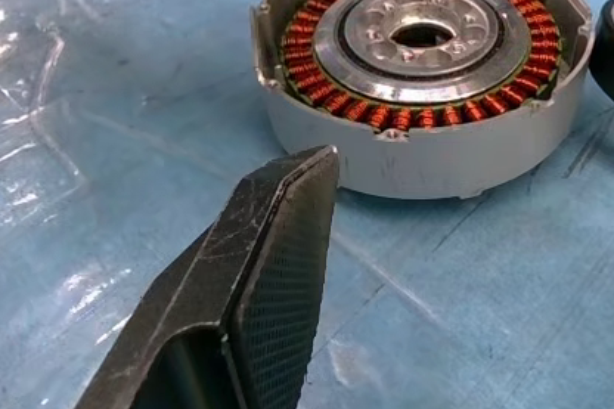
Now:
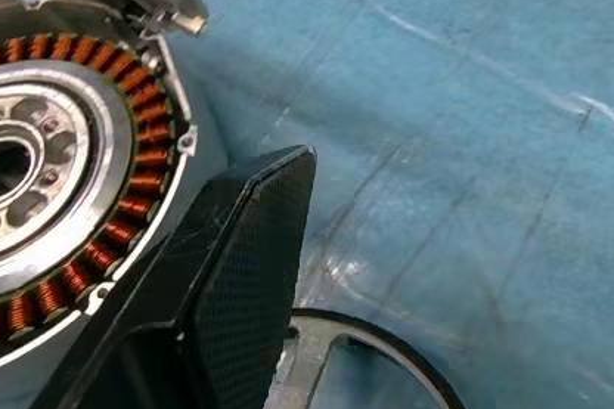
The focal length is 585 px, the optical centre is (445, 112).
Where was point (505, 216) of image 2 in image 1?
out of view
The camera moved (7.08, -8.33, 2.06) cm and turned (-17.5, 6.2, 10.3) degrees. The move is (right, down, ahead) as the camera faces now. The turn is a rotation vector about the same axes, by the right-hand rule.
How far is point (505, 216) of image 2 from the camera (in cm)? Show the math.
Same point in image 1: out of view, so can't triangulate
Estimated depth ≈ 15.3 cm
